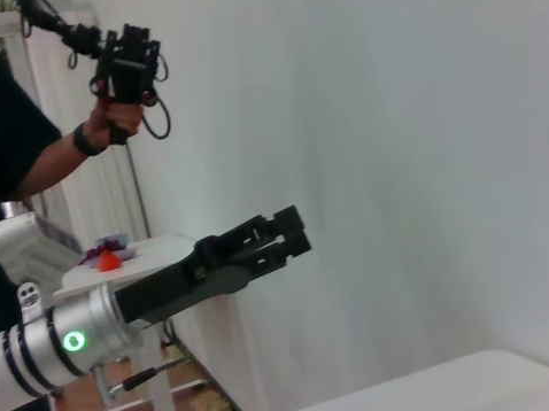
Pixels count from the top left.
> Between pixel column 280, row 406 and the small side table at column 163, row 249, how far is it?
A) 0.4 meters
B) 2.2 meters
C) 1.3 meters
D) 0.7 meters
D) 0.7 meters
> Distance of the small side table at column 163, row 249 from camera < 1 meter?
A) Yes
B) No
B) No
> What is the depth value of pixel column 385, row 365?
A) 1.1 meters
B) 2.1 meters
A) 1.1 meters
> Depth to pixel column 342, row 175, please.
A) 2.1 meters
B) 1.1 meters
B) 1.1 meters
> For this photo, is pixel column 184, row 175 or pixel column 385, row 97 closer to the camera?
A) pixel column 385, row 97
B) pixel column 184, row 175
A) pixel column 385, row 97
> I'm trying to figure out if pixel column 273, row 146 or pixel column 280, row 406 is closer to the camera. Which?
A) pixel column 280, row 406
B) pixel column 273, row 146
B) pixel column 273, row 146
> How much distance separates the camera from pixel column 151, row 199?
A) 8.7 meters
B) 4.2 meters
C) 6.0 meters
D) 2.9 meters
D) 2.9 meters
